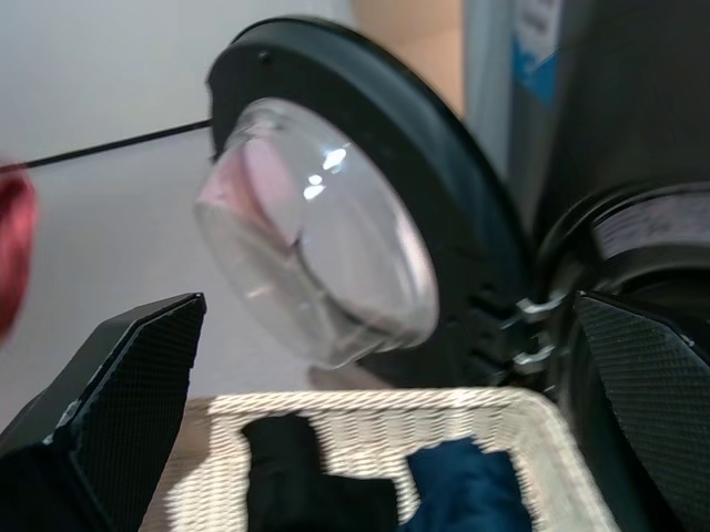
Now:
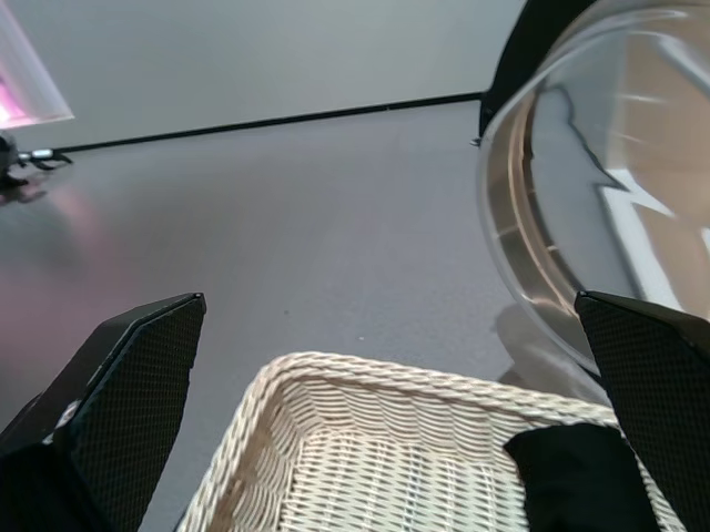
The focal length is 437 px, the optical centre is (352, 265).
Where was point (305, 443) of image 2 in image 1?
hidden
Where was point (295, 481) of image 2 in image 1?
hidden
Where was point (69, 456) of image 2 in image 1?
on the gripper
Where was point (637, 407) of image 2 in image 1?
on the gripper
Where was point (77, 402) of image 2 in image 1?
on the gripper
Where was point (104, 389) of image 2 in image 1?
on the gripper
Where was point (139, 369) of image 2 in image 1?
on the gripper
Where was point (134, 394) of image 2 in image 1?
on the gripper
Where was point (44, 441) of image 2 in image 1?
on the gripper
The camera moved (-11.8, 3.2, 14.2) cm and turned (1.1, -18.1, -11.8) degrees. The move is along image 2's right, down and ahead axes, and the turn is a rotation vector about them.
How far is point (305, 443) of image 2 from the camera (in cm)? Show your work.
Same point in image 1: hidden, so can't triangulate
Depth by eye ≈ 32.5 cm
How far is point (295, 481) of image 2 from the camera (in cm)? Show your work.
Same point in image 1: hidden, so can't triangulate
Depth by eye ≈ 30.8 cm
